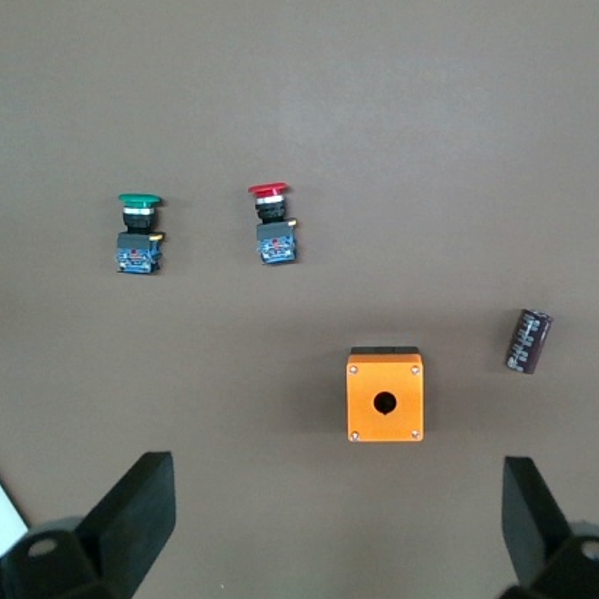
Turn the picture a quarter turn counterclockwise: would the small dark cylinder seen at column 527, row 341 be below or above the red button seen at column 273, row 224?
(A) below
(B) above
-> (B)
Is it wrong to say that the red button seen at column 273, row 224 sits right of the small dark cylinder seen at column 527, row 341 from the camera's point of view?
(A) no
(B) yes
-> (B)
